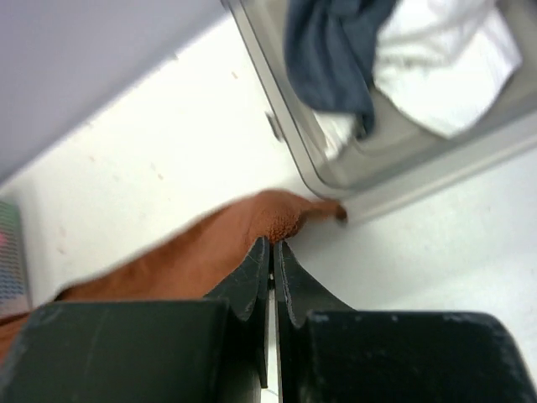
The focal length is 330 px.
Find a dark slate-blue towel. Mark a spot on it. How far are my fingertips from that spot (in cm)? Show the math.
Where the fingertips would meet: at (272, 246), depth ≈ 14.9 cm
Dark slate-blue towel: at (331, 34), depth ≈ 39.8 cm
Ahead = object depth - fingertip depth = 39.8 - 14.9 = 24.9 cm
Right of the fingertips ≈ 6.9 cm
Down from the fingertips ≈ -22.8 cm
Total distance = sqrt(ahead^2 + right^2 + down^2) = sqrt(24.9^2 + 6.9^2 + (-22.8)^2) = 34.5 cm
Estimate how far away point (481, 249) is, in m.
0.338
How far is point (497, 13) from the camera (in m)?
0.352
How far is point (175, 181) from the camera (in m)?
0.533
